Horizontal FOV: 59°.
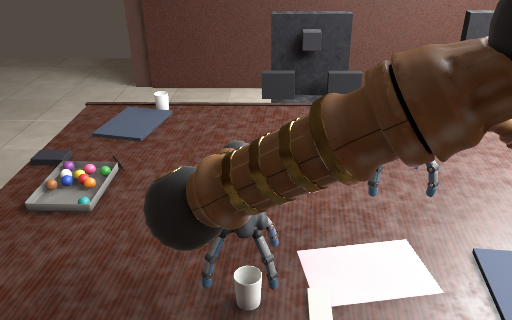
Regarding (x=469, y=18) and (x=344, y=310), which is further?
(x=469, y=18)

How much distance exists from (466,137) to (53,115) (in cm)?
465.9

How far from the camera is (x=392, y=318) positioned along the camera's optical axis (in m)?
1.179

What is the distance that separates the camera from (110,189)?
1.766m

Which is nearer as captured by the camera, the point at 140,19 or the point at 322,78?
the point at 322,78

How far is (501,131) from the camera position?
1032 mm

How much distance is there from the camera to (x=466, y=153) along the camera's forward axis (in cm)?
199.1

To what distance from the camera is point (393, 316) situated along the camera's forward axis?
1.185m

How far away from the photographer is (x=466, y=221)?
1549mm

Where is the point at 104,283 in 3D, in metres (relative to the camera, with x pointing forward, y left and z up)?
(1.308, 0.436, -0.355)

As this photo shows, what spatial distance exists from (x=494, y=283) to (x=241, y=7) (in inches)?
158.33

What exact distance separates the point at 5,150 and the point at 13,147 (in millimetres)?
69

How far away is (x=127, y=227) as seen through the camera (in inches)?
60.84

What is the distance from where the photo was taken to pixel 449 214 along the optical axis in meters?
1.586

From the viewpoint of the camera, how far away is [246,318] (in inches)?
46.70

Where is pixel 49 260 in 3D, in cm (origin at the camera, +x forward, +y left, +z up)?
(140.0, 63.6, -30.9)

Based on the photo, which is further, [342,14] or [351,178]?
[342,14]

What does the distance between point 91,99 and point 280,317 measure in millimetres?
4234

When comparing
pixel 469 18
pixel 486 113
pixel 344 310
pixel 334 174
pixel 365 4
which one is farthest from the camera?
pixel 365 4

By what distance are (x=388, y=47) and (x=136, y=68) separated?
276.4cm

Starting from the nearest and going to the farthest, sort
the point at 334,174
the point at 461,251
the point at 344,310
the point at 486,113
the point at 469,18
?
the point at 486,113, the point at 334,174, the point at 344,310, the point at 461,251, the point at 469,18

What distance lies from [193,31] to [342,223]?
3777mm

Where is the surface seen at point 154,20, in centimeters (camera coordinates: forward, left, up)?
(480.6, 107.2, 147.3)
